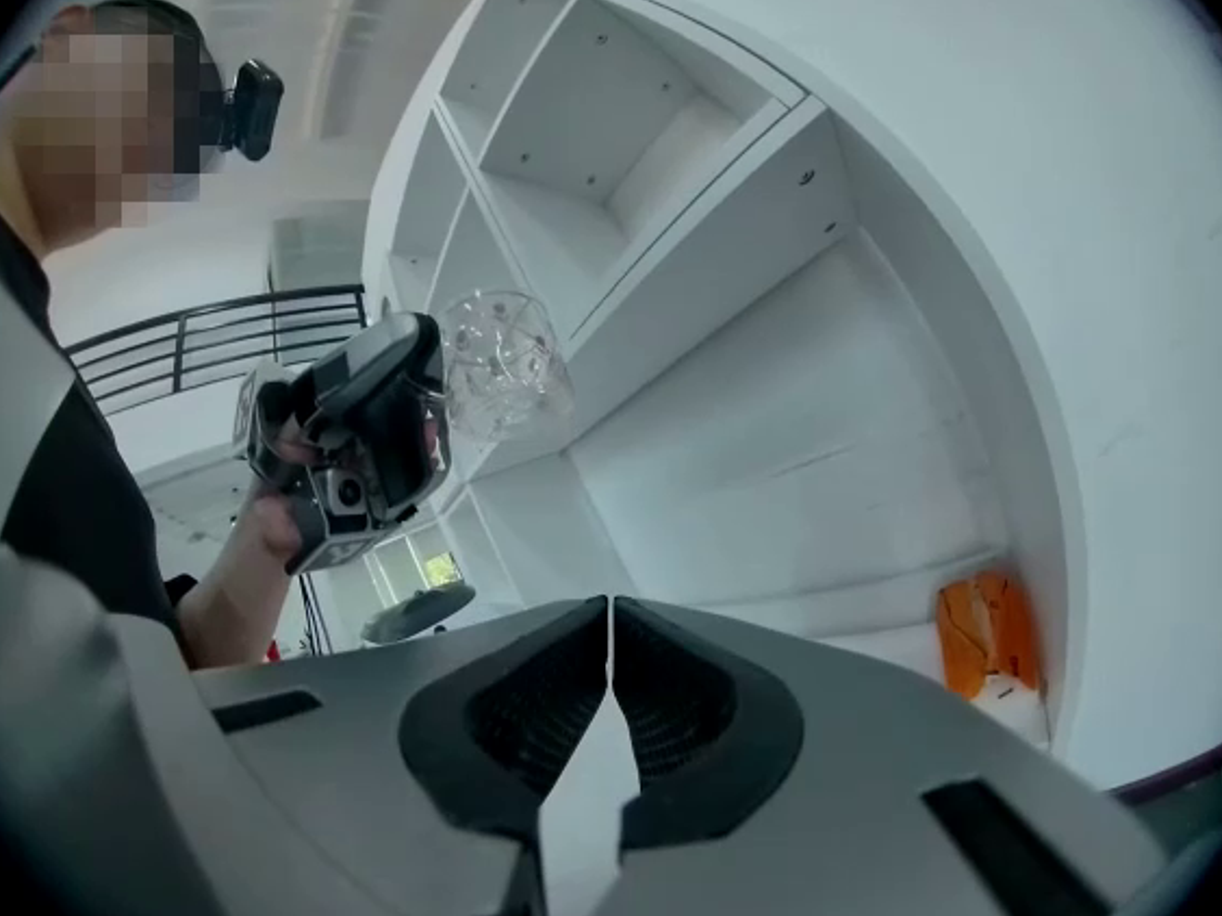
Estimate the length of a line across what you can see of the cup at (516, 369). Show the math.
Actual span ≈ 8.1 cm
Endpoints: (446, 375), (565, 365)
Span in the image = √((565 - 446)² + (375 - 365)²) = 119 px
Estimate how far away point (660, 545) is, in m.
0.64
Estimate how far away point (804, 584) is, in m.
0.45
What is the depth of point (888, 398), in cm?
32.8
